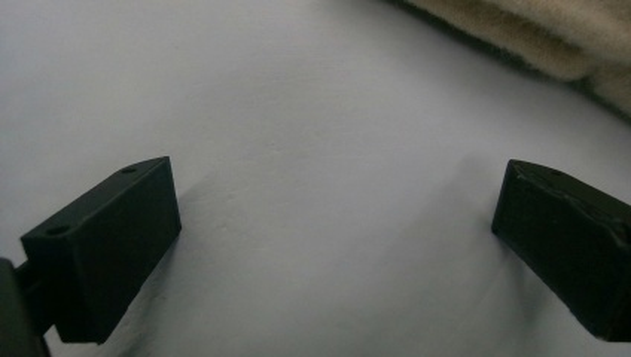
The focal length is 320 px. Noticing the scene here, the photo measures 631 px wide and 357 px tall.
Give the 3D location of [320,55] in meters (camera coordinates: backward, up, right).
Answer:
(-0.124, 0.047, 0.002)

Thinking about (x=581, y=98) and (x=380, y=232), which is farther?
(x=581, y=98)

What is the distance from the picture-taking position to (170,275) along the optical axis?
0.298 ft

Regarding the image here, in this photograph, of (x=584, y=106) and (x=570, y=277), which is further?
(x=584, y=106)

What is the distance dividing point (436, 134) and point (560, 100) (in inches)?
2.02

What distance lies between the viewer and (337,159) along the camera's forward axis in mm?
106

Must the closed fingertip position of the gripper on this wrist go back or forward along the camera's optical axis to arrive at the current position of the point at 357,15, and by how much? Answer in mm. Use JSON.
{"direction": "forward", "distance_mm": 21}

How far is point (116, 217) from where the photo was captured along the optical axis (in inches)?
2.50

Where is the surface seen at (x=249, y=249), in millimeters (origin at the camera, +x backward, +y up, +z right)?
(-94, -21, -19)

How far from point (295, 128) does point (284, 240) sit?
0.039m

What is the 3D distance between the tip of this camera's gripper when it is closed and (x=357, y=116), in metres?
0.024

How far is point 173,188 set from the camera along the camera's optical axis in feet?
0.271

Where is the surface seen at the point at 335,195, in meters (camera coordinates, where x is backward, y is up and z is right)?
(-0.101, -0.005, 0.006)

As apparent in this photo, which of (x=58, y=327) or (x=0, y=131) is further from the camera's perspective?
(x=0, y=131)

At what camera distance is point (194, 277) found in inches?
3.57

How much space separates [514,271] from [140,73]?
0.141 metres

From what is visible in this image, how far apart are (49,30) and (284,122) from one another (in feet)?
0.335

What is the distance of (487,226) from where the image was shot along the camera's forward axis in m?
0.099

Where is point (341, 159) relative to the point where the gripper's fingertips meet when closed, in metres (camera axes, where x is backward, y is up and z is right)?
(0.005, 0.008, -0.001)

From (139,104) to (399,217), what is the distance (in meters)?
0.097

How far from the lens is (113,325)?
0.063 meters

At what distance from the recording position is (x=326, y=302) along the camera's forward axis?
0.089 m

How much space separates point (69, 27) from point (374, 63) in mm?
120

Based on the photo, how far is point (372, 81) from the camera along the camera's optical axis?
0.120m

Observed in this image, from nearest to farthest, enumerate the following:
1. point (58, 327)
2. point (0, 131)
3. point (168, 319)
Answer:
point (58, 327) → point (168, 319) → point (0, 131)

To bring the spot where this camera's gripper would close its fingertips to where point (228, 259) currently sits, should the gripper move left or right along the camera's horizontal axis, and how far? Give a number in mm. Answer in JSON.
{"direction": "left", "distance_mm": 35}

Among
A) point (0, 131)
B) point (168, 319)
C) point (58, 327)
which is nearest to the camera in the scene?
point (58, 327)
